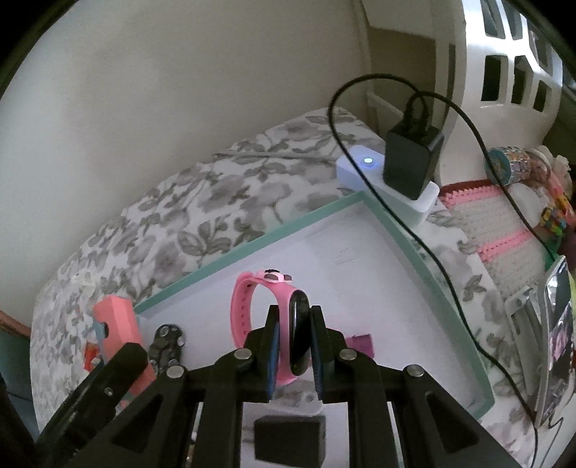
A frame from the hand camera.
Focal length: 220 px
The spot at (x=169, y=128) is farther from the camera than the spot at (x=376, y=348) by 6.7 inches.
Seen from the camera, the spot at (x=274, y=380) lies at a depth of 3.0 inches.
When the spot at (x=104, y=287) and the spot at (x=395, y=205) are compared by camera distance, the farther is the spot at (x=104, y=287).
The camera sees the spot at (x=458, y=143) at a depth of 7.0 inches.
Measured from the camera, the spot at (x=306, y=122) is 13.4 inches away.
